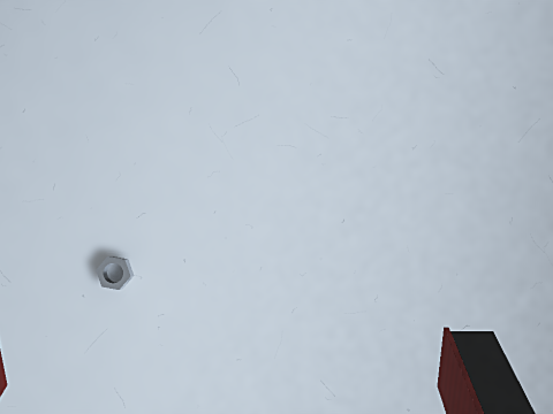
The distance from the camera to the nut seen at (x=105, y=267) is 0.35 m.
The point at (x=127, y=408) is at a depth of 0.35 m.
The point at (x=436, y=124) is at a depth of 0.36 m.
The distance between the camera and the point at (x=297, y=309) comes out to 0.35 m.
